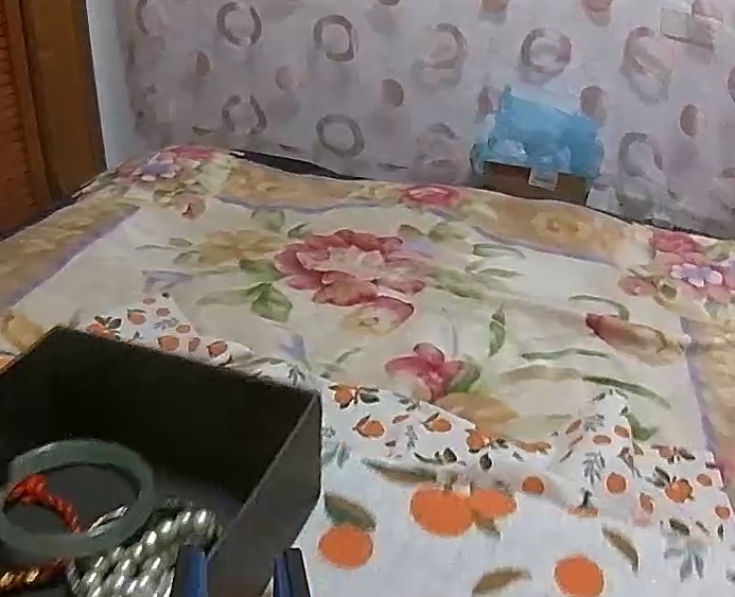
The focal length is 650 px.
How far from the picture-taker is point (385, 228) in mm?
1226

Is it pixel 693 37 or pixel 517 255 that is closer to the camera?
pixel 517 255

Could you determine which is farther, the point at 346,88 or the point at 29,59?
the point at 346,88

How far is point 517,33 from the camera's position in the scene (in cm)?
181.8

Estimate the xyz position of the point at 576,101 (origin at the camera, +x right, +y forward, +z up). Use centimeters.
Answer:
(64.4, 185.4, 60.5)

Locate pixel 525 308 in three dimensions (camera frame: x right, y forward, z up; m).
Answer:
(0.245, 0.997, -0.009)

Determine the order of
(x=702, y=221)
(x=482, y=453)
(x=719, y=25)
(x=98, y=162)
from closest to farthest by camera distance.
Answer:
(x=482, y=453) → (x=719, y=25) → (x=702, y=221) → (x=98, y=162)

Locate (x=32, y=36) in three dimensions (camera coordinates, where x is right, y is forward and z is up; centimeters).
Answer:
(-65.0, 114.8, 57.2)

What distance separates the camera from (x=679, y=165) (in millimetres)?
1797

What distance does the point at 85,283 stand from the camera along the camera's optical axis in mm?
944

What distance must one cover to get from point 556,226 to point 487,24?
0.895 meters

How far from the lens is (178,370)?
246 millimetres

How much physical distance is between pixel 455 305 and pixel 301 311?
0.231 m

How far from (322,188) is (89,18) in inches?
51.99

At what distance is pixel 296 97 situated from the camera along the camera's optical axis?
6.753 feet

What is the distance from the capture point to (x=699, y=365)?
0.896m

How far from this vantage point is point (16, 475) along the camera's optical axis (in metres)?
0.243

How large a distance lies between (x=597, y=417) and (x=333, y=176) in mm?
908

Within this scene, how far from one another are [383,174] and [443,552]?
1.949 m

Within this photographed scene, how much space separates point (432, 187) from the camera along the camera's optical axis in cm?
137.1

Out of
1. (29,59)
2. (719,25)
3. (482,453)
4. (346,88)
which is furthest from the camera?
(346,88)

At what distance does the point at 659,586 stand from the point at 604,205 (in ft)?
5.982

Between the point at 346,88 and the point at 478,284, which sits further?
the point at 346,88
